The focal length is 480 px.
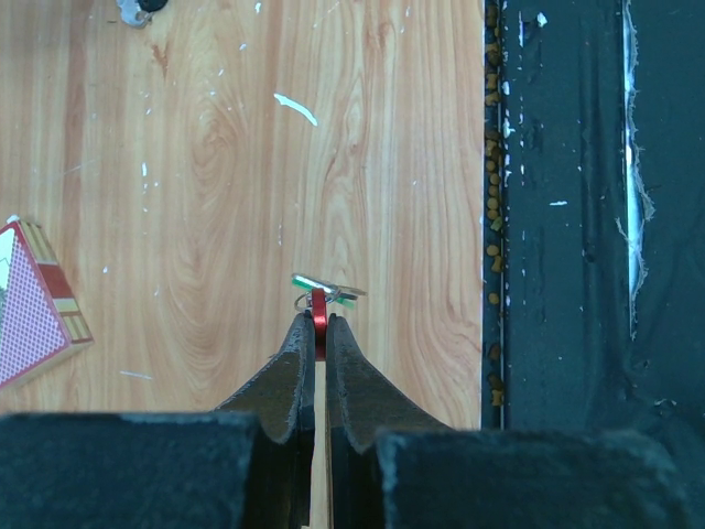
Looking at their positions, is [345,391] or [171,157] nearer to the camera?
[345,391]

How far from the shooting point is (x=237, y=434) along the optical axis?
0.034 metres

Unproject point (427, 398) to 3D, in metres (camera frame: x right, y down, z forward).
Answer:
(0.042, 0.076, 0.270)

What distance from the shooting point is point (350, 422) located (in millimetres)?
73

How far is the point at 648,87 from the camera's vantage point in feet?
0.857

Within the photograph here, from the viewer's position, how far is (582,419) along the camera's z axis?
0.258 metres

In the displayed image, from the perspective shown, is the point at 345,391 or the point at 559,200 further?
the point at 559,200

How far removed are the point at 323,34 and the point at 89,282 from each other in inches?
8.56

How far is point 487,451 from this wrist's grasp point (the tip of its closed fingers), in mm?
117

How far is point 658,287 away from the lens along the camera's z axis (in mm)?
254

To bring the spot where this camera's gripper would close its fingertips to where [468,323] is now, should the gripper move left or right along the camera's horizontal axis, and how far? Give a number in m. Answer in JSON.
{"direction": "right", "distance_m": 0.074}

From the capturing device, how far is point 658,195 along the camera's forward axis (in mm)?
257

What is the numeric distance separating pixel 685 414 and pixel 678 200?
0.110 meters

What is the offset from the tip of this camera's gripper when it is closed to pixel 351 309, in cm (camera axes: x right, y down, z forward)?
(0.9, 0.7, 12.9)

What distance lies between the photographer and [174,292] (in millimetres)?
294

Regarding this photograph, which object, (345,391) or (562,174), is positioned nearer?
(345,391)

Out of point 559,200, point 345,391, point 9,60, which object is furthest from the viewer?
point 9,60

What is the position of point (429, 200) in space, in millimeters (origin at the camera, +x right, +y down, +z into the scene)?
(43, -37, 276)

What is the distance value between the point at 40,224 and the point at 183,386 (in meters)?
0.150

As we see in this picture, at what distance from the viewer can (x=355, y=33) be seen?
28.8 cm

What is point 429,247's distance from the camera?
275 mm

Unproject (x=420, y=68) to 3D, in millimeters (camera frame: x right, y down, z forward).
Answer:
(39, -114, 281)

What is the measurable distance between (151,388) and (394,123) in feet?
0.726

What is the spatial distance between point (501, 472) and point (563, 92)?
0.281 m

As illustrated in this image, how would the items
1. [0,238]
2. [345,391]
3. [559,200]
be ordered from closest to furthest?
[345,391]
[559,200]
[0,238]

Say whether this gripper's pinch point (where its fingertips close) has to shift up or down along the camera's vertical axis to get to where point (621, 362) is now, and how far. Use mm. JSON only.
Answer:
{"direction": "down", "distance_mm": 32}

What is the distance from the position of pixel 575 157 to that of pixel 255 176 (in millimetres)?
184
